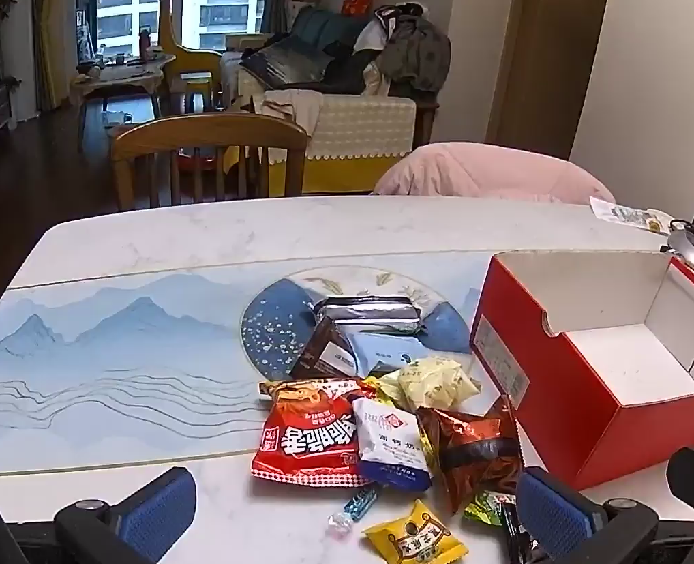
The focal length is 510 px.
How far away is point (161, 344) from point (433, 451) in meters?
0.288

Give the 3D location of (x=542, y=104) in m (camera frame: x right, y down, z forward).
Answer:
(1.010, -0.956, 2.433)

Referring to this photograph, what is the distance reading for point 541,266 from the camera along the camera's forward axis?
1.651ft

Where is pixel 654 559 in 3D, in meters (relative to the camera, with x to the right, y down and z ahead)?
(0.061, 0.052, 0.076)

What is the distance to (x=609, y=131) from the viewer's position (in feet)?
4.117

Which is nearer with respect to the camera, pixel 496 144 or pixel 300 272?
pixel 300 272

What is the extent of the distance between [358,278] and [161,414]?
11.72 inches

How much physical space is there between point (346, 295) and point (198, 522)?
32.3cm

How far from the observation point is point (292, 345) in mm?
508

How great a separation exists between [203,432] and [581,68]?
2.712 metres

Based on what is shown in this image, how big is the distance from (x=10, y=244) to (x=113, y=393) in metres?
2.246

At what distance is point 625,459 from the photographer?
0.365m

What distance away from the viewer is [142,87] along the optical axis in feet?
10.491

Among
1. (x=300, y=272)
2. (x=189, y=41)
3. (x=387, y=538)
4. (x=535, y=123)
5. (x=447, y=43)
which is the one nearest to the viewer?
(x=387, y=538)

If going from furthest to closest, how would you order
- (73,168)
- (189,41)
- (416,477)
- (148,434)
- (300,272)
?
(189,41) → (73,168) → (300,272) → (148,434) → (416,477)

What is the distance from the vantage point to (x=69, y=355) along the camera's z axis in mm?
463

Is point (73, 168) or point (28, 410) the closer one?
point (28, 410)

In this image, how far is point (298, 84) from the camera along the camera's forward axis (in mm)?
2223

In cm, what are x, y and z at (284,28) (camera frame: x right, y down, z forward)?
(-59.6, -245.3, 445.5)

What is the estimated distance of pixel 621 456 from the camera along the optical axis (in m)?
0.360

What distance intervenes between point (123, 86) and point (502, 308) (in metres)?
3.452

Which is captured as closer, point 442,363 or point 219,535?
point 219,535

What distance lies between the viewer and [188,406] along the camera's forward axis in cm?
42.5
